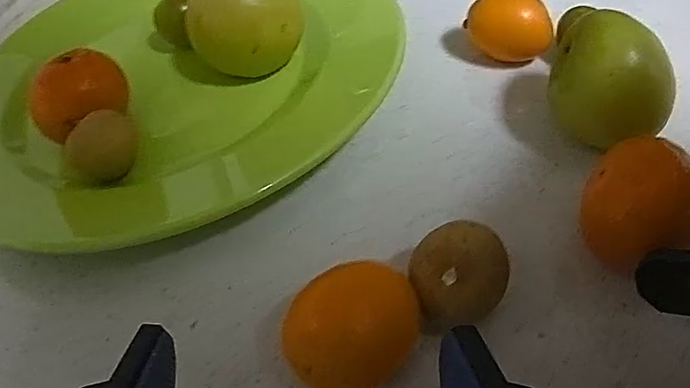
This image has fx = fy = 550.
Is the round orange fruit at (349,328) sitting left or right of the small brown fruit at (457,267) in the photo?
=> left
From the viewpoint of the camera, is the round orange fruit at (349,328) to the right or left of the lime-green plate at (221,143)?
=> right
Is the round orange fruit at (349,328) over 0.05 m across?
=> No.
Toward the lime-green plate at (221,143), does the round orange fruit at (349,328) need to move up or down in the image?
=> up
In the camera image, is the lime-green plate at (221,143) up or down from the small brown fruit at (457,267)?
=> up
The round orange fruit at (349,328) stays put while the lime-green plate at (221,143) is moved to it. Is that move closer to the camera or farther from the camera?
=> closer
